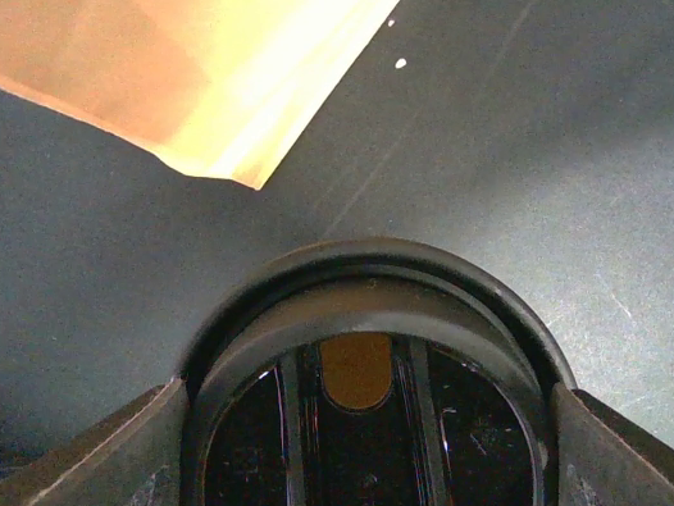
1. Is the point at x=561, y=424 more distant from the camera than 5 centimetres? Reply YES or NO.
YES.
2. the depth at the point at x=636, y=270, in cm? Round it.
It's roughly 20 centimetres from the lens.
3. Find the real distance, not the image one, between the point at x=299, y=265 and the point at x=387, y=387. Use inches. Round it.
That's roughly 1 inch.
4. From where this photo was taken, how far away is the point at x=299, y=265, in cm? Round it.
The point at x=299, y=265 sits about 10 centimetres away.
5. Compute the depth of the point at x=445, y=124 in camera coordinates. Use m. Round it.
Roughly 0.20 metres.
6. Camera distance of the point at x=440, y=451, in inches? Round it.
About 4 inches from the camera.
